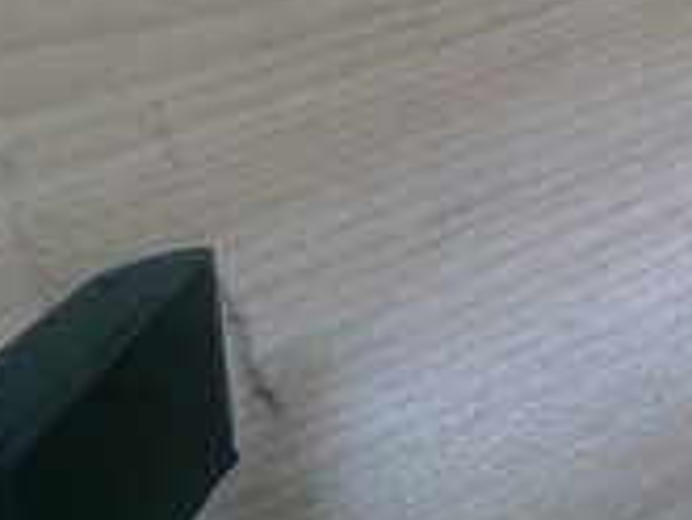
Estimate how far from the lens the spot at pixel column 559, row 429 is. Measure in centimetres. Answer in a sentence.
The z-distance from the camera to the spot at pixel column 559, row 429 is 11.0 centimetres.

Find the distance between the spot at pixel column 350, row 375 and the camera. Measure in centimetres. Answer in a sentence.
The z-distance from the camera to the spot at pixel column 350, row 375 is 11.8 centimetres.

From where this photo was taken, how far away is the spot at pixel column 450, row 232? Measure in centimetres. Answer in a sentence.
The scene depth at the spot at pixel column 450, row 232 is 12.3 centimetres.

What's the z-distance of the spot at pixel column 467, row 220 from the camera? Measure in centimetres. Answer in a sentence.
The camera sees the spot at pixel column 467, row 220 at a depth of 12.3 centimetres.

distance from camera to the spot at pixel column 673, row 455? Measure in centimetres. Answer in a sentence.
Looking through the camera, the spot at pixel column 673, row 455 is about 10.6 centimetres away.

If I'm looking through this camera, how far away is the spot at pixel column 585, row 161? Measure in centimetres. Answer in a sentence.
The image puts the spot at pixel column 585, row 161 at a depth of 12.3 centimetres.

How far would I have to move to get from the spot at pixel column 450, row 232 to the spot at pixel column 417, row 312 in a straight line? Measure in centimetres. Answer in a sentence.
The spot at pixel column 417, row 312 lies at a distance from the spot at pixel column 450, row 232 of about 1.2 centimetres.

